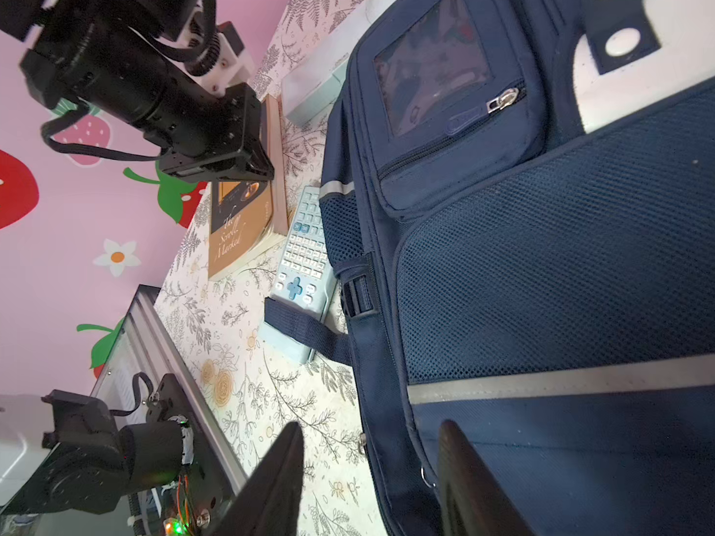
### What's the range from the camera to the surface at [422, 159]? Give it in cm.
22.4

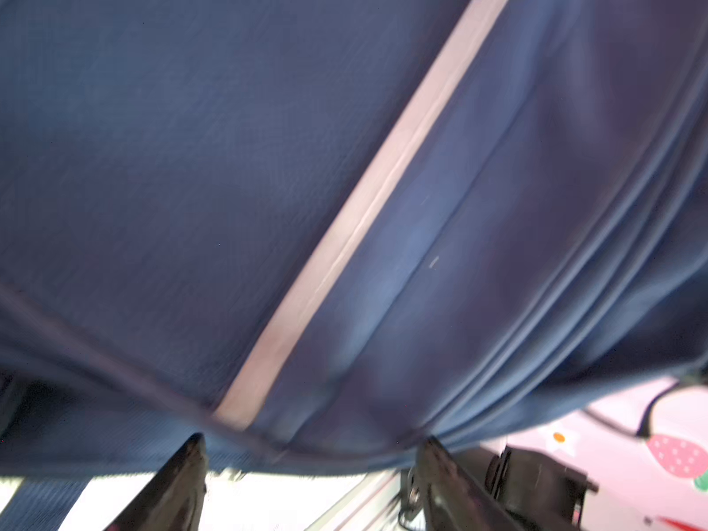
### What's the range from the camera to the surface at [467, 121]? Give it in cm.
9.2

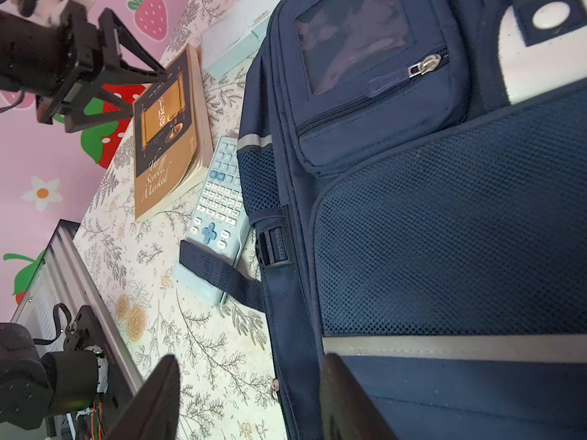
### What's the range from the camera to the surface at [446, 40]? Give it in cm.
20.9

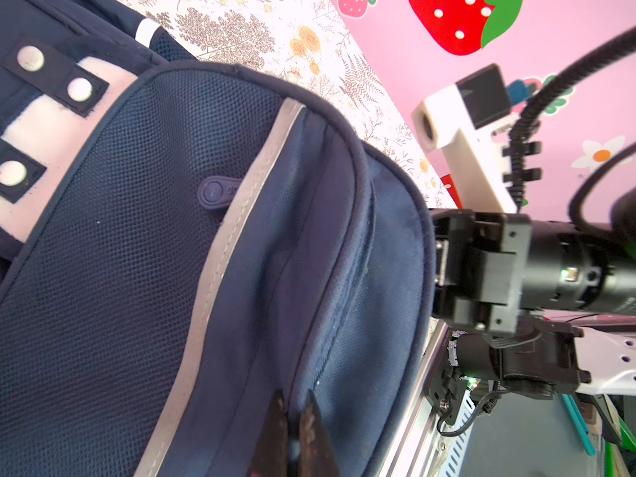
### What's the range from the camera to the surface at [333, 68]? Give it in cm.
47.6

